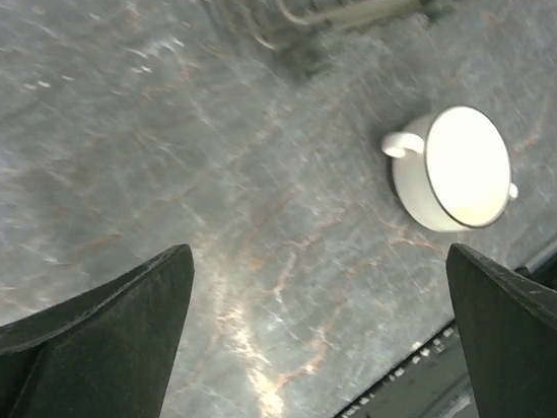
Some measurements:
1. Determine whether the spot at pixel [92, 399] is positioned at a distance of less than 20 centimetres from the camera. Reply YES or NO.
YES
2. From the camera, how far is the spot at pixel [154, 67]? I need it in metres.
0.303 metres
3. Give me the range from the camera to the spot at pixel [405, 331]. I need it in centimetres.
37.6 centimetres
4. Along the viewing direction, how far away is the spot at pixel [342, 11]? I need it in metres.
0.251 metres
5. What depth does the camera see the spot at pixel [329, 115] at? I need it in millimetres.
362 millimetres
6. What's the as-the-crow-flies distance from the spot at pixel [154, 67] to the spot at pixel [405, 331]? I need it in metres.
0.290 metres
